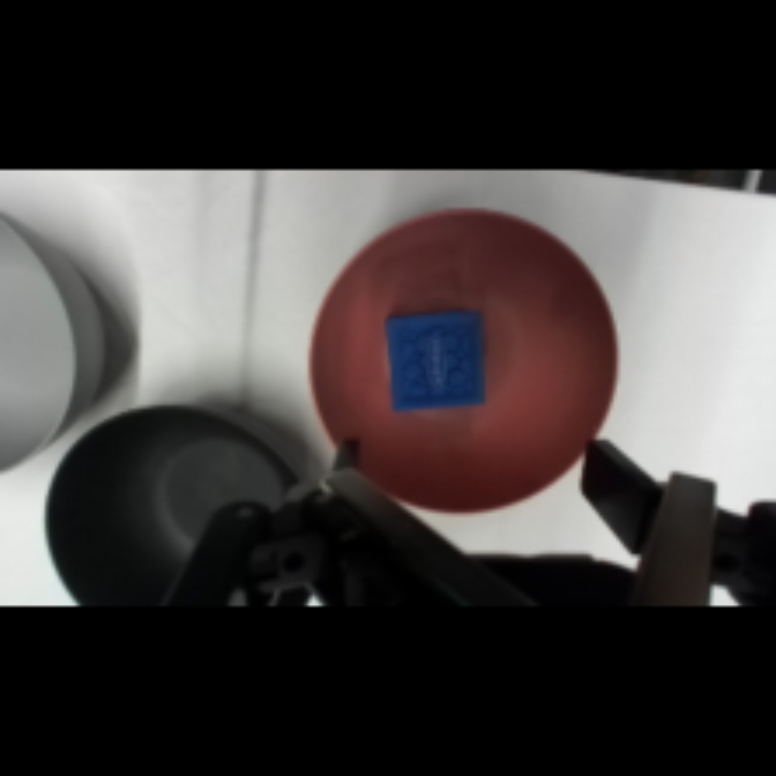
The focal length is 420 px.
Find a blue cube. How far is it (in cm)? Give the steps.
Position in the image: (438, 362)
Edge pixels: (433, 317), (440, 407)
Apparent span = √((440 − 433)² + (407 − 317)²) = 90 px
Physical span ≈ 5.8 cm
Depth = focal length × physical span ÷ apparent span = 420 × 5.8 ÷ 90 = 27.1 cm
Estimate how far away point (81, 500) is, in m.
0.27
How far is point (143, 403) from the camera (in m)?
0.31
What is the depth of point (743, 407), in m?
0.30
